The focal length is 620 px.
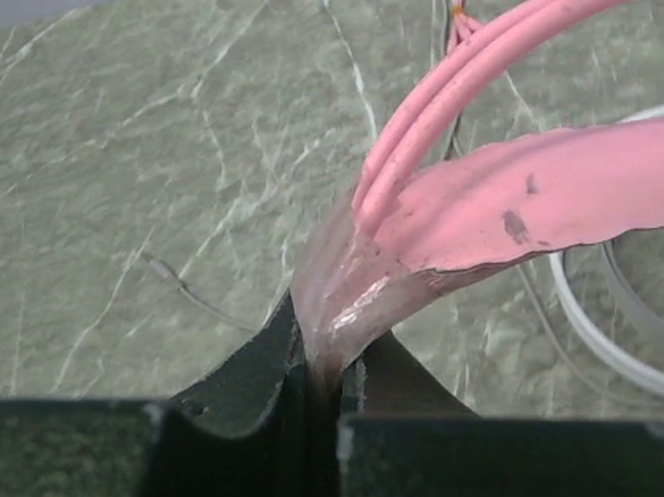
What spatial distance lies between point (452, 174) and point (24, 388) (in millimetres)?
427

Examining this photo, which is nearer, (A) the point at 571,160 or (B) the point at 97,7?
(A) the point at 571,160

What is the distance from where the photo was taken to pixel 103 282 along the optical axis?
47.2 centimetres

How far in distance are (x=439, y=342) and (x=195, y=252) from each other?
0.630 ft

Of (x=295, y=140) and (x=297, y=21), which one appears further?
(x=297, y=21)

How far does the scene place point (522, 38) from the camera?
111 mm

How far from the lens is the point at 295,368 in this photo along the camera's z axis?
95mm

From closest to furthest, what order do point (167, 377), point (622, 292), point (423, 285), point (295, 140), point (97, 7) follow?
point (423, 285), point (622, 292), point (167, 377), point (295, 140), point (97, 7)

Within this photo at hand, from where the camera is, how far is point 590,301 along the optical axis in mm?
370

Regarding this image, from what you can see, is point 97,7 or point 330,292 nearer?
point 330,292

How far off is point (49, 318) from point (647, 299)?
16.19 inches

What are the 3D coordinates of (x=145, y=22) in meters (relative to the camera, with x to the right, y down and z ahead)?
(-0.180, -0.218, 0.599)

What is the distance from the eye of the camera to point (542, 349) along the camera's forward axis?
1.198 feet

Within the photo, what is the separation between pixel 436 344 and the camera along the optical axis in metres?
0.38

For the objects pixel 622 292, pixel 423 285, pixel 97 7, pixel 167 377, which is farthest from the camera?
pixel 97 7

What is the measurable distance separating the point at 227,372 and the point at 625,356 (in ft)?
0.92

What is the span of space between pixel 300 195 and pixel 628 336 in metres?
0.24

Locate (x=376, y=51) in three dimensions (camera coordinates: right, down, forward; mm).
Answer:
(37, -163, 506)

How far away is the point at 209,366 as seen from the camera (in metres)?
0.42

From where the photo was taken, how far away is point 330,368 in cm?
9.5

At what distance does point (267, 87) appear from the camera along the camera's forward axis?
51.9cm

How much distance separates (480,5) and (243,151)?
23.0 cm

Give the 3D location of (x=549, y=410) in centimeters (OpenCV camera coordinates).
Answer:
(12.4, 9.2, 35.0)
